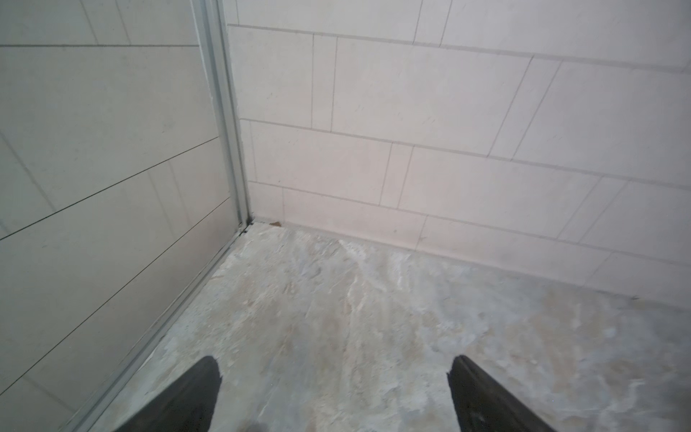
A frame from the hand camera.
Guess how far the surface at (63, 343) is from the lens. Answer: 25.8 cm
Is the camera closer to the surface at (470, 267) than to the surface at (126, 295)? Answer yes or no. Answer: no
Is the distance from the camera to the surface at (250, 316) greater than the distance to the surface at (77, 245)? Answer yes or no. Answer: yes
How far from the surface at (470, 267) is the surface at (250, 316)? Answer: 41.9 cm
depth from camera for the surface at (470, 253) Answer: 51.7 cm
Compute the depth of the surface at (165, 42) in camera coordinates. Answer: 31.1 cm
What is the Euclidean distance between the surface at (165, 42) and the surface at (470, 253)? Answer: 61.6 cm
